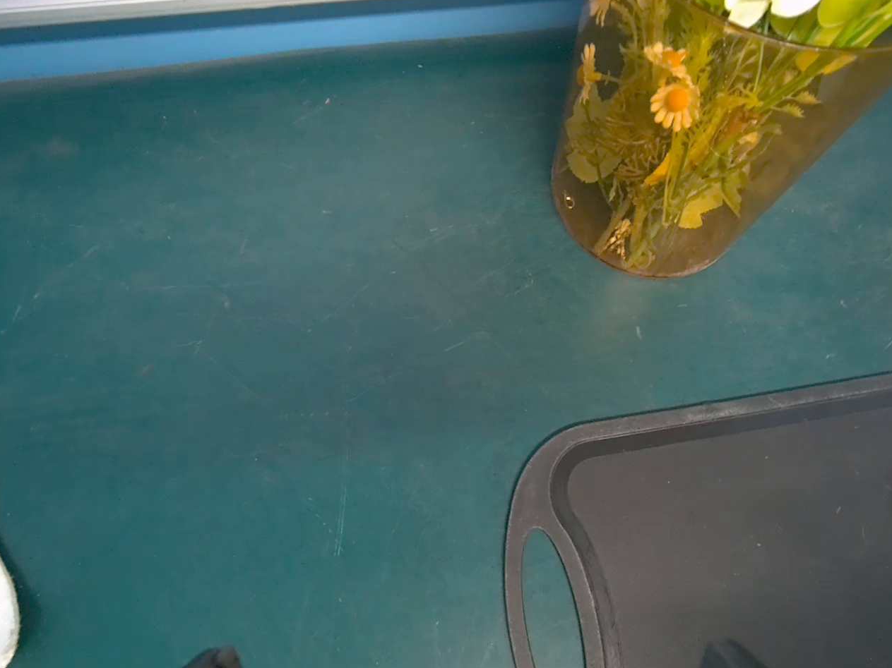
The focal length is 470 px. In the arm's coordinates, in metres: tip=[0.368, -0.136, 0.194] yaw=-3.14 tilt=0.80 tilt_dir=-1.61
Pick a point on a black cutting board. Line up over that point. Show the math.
Black cutting board: at (733, 519)
Going straight down, the gripper lands at: (461, 581)
Offset right in the picture: about 0.160 m
Offset up in the picture: about 0.031 m
Picture right, in the arm's axes = (cos(yaw), sin(yaw)) = (cos(-3.14), sin(-3.14)) = (-1.000, -0.002)
Picture up, in the arm's axes = (-sin(yaw), cos(yaw)) = (0.002, -1.000)
Move = offset right * picture right + offset up * picture up = 0.160 * (-1.000, -0.002) + 0.031 * (0.002, -1.000) = (-0.160, -0.031) m
New position = tip + move = (0.368, -0.136) + (-0.160, -0.031) = (0.208, -0.167) m
Distance to move = sqrt((-0.160)^2 + (-0.031)^2) = 0.163 m
Lined up already (within 0.02 m)? 0.163 >= 0.02, so no
